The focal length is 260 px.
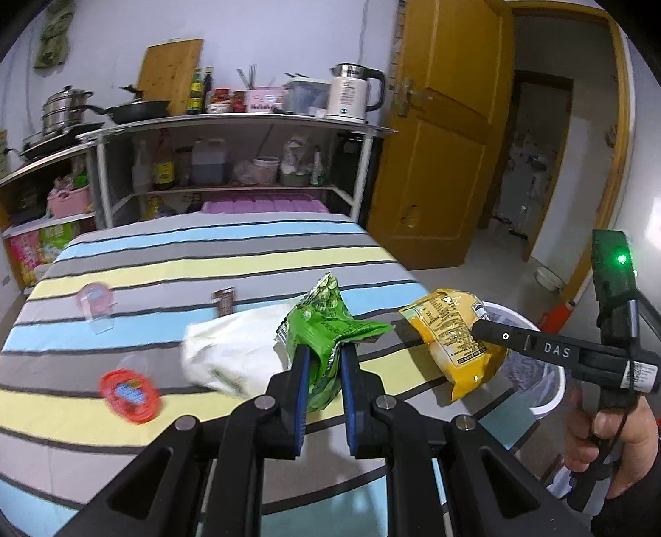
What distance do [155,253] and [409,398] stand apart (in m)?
0.369

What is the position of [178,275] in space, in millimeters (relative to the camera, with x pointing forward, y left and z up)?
(287, 188, -7)

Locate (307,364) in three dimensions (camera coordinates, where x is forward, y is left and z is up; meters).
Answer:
(0.099, 0.009, -0.038)

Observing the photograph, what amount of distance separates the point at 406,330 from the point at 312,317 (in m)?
0.171

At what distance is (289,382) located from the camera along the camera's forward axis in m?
0.085

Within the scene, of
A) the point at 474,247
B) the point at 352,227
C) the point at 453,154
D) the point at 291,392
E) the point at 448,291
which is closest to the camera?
the point at 291,392

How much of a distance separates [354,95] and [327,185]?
20.41 inches

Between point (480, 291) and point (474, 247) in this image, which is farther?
point (474, 247)

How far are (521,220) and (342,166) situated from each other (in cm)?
309.0

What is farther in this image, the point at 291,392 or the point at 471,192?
the point at 471,192

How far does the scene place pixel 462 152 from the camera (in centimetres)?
114.1

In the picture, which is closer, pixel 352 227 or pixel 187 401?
pixel 187 401

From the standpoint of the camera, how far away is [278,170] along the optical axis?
1159 mm

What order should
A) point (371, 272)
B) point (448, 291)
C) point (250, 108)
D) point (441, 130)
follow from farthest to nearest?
point (441, 130), point (250, 108), point (371, 272), point (448, 291)

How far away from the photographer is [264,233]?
41.8 cm

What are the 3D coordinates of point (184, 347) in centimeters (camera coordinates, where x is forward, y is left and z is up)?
(16.4, 10.7, -5.7)

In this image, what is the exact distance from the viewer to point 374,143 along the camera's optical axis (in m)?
1.067

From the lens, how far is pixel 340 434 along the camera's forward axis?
6.35 inches

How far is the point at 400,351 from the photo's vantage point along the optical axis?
0.792ft

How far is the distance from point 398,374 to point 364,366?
0.032 meters

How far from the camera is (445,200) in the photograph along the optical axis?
1273 millimetres

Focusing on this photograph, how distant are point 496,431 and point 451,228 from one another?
141.5cm

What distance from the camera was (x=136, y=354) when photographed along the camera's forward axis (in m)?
0.179
